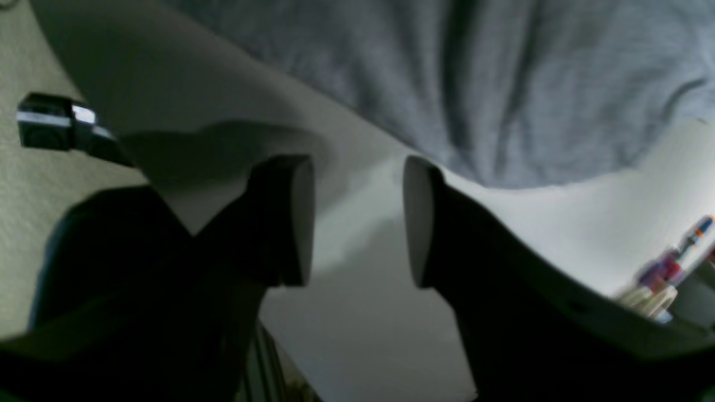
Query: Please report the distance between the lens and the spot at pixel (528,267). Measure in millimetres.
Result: From the viewpoint of this photo, the spot at pixel (528,267) is 63 mm away.
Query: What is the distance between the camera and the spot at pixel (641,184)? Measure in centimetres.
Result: The spot at pixel (641,184) lies at roughly 31.6 cm from the camera.
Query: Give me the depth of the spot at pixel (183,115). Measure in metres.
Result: The spot at pixel (183,115) appears at a camera distance of 0.100 m.
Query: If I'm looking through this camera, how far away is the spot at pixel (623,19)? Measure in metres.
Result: The spot at pixel (623,19) lies at roughly 0.161 m from the camera.
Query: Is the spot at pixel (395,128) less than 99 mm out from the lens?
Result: No
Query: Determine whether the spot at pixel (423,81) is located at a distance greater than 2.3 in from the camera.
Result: Yes
